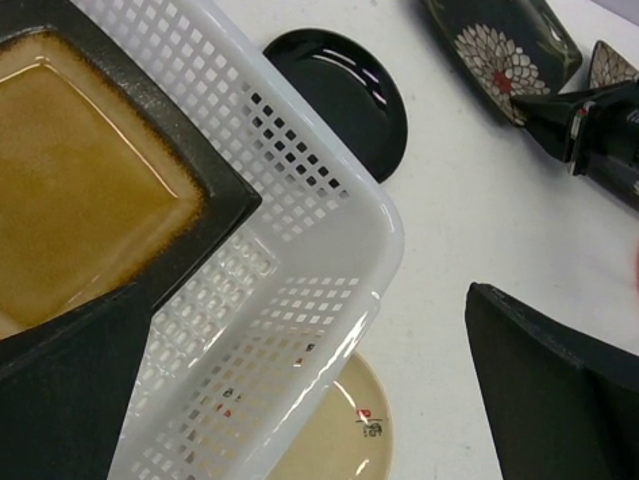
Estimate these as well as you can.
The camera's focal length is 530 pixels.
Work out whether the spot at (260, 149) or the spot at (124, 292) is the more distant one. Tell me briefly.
That's the spot at (260, 149).
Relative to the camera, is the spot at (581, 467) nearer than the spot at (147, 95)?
Yes.
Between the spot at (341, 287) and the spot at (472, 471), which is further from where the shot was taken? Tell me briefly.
The spot at (472, 471) is further.
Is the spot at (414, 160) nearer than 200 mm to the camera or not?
No.
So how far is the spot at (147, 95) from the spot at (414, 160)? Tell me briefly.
They're about 252 mm apart.
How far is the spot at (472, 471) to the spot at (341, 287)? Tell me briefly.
Approximately 229 mm.
